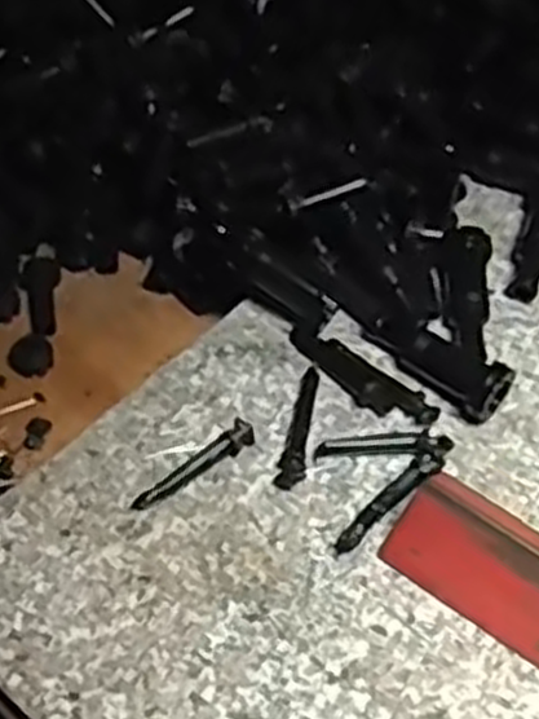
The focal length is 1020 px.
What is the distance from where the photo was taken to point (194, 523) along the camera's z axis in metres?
0.398

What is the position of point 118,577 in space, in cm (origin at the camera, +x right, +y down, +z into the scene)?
(-5.8, 8.3, 38.0)

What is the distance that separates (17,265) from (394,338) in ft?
0.631

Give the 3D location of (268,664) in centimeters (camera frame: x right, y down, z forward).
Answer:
(0.0, 11.1, 36.3)

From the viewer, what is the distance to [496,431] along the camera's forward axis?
0.438 meters

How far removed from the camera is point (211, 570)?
15.15 inches

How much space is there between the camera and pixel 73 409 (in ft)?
1.502

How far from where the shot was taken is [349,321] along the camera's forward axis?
47.4 centimetres

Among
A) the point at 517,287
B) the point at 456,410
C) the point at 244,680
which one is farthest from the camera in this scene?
the point at 517,287

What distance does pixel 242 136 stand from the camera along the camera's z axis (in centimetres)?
48.9

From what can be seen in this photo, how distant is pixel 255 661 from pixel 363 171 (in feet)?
0.791

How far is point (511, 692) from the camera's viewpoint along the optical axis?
0.364 m

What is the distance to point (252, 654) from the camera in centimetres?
36.4

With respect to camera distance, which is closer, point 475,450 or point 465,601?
point 465,601

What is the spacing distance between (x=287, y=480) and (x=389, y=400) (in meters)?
0.060

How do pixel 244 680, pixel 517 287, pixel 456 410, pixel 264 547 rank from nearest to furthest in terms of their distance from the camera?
pixel 244 680
pixel 264 547
pixel 456 410
pixel 517 287

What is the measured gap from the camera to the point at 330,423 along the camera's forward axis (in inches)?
17.03

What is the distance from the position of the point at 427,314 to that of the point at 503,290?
46 millimetres

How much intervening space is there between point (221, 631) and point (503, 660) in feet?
0.341

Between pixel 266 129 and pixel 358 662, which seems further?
pixel 266 129

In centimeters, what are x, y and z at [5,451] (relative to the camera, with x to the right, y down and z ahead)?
(-11.7, 4.1, 44.2)

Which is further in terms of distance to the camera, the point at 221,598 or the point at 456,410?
the point at 456,410

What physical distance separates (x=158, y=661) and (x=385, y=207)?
0.802 feet
